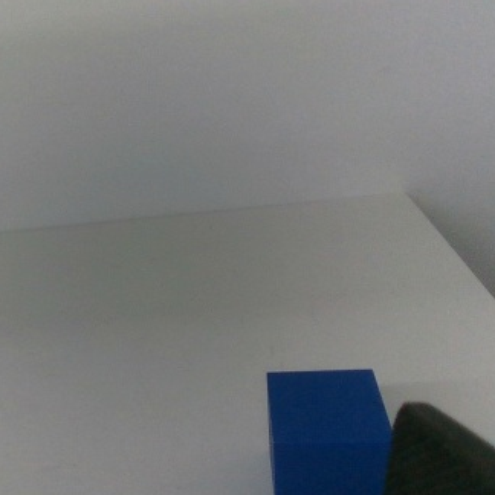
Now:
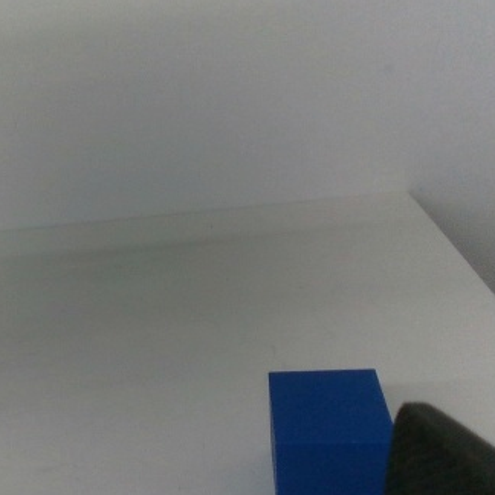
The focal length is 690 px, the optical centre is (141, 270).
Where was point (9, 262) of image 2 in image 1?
[8, 263]
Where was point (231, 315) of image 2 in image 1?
[229, 316]
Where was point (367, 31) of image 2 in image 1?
[365, 32]
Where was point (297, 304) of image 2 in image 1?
[295, 305]
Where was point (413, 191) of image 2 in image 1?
[411, 192]
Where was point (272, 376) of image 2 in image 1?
[270, 376]
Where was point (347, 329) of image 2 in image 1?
[345, 329]
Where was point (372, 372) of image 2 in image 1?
[369, 372]
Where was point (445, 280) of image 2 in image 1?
[443, 281]
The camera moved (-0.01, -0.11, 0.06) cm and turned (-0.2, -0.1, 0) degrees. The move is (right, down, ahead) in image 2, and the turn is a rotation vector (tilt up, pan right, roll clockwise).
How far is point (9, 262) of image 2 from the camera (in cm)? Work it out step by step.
Same point in image 1: (8, 263)
Lens distortion: small
Without the rotation = (8, 263) rotated by (0.2, 0.1, 0) degrees = (9, 261)
Disparity in y = 261 - 262 = -1 px, too small to triangulate
Depth by eye: about 59.9 cm
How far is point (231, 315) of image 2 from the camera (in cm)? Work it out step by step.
Same point in image 1: (229, 316)
Lens distortion: small
Without the rotation = (229, 316) rotated by (0.2, 0.1, 0) degrees = (230, 314)
Disparity in x = 230 - 231 = -1 px, too small to triangulate
Depth by eye: about 49.0 cm
